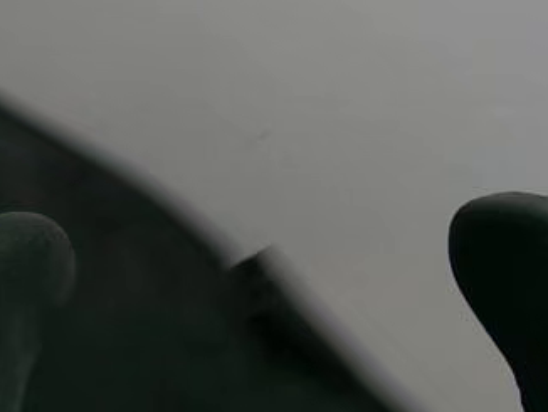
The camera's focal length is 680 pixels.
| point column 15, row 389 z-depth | 8.1 centimeters |
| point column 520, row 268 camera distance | 8.9 centimeters |
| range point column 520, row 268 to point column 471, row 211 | 1.6 centimeters |
